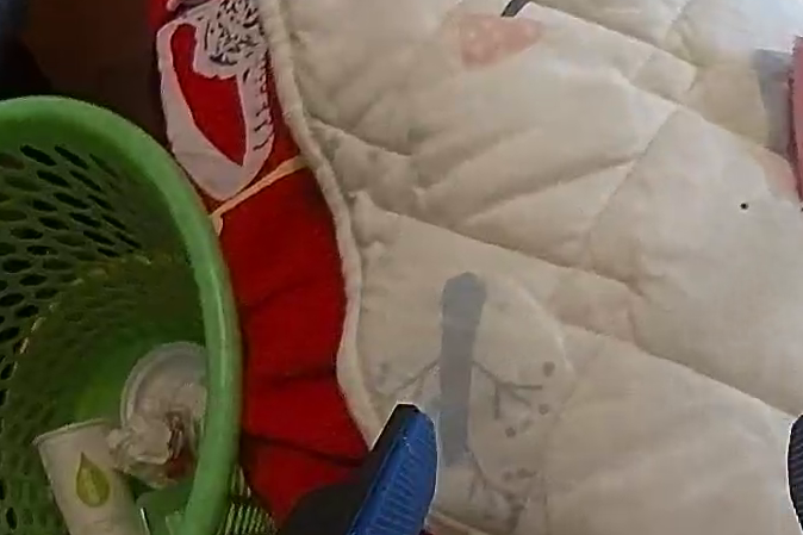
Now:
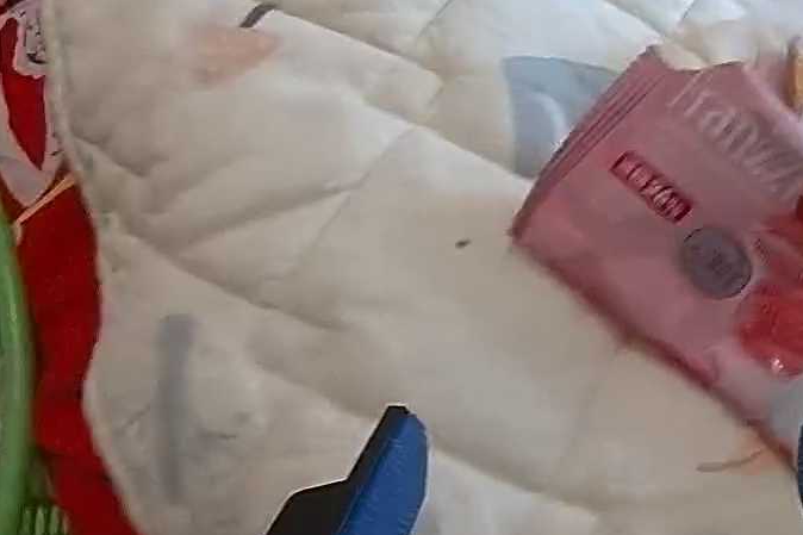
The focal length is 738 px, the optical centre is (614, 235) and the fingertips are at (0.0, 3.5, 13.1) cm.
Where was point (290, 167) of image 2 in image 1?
[575, 138]
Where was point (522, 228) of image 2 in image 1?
[795, 190]
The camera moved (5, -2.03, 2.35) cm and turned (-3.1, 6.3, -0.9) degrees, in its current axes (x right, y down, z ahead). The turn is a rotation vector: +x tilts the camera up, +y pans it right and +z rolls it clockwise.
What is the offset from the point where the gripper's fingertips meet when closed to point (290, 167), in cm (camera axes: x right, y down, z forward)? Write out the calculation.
Match in image 1: (575, 138)
Lens distortion: too large to triangulate
Depth ≈ 17.5 cm
Right of the camera ≈ -8.3 cm
Down from the camera ≈ -1.7 cm
Offset = (right, down, depth) - fingertips = (-8.3, -1.7, 17.5) - (0.0, 3.5, 13.1) = (-8.3, -5.2, 4.4) cm
Between the fingers? no
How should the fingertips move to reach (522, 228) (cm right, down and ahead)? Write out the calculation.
Match in image 1: (795, 190)
Lens distortion: small
Corrected for the turn = (795, 190) rotated by (3.1, -6.3, 0.9) degrees = (712, 153)
Shift in x = 712 - 522 = 190 px
Pixels from centre = 712 - 614 = 98 px
Depth = (focal length × move right - pixels from centre × move ahead) / shift = (738 × 5 - 98 × 2.35) / 190 = (3690 - 230.3) / 190 = 3459.7 / 190 = 18.2 cm
Right of the camera = (x - centre x) × depth / focal length = (522 - 614) × 18.2 / 738 = -2.3 cm
Down from the camera = (y - centre y) × depth / focal length = (228 - 235) × 18.2 / 738 = -0.2 cm
Offset = (right, down, depth) - fingertips = (-2.3, -0.2, 18.2) - (0.0, 3.5, 13.1) = (-2.3, -3.7, 5.1) cm
Between the fingers? no
